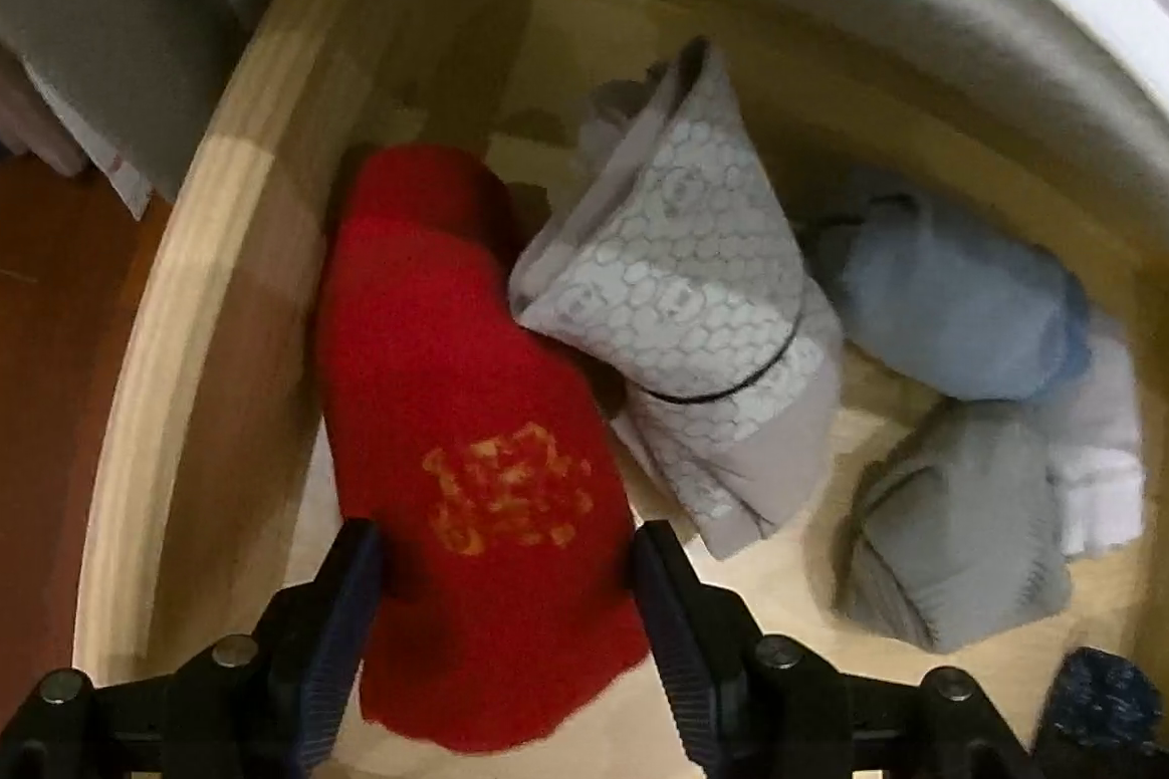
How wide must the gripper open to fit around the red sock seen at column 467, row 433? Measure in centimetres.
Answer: 5.8 centimetres
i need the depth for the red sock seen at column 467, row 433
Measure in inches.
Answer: 4.6 inches
